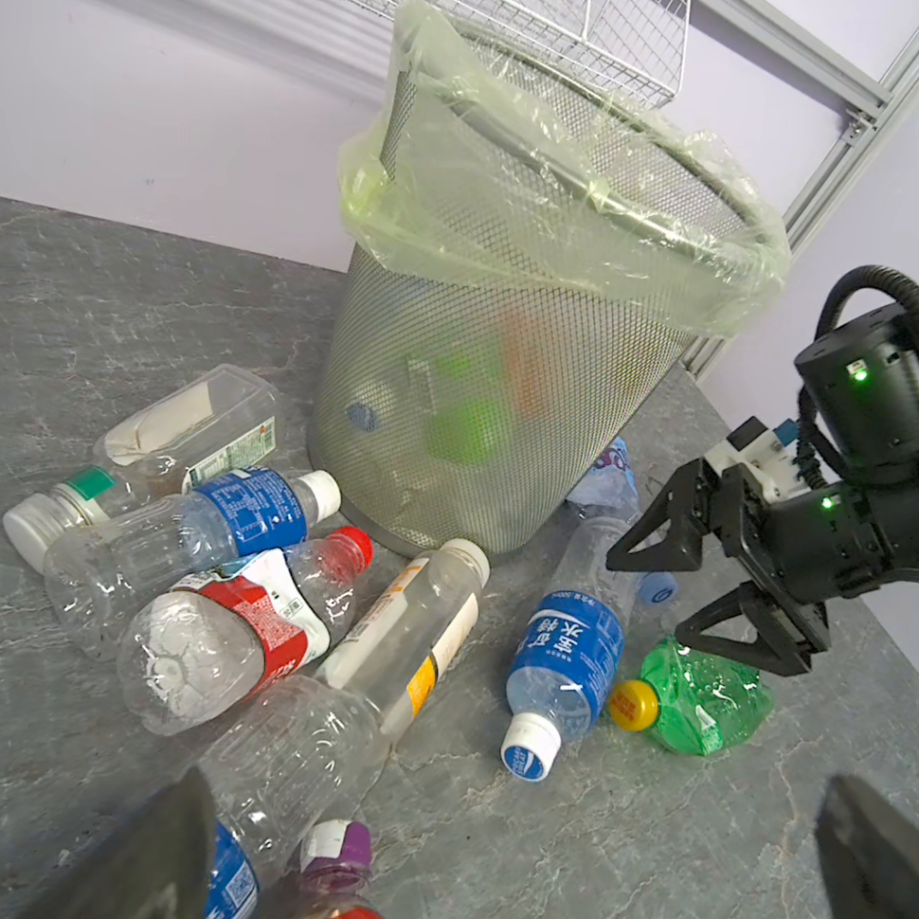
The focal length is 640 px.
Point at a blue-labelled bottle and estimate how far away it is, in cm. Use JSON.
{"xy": [566, 661], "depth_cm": 39.8}
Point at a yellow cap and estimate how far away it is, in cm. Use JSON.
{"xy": [635, 700], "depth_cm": 42.5}
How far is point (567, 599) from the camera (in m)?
0.44
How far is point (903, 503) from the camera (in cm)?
32.2
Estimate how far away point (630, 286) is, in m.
0.32
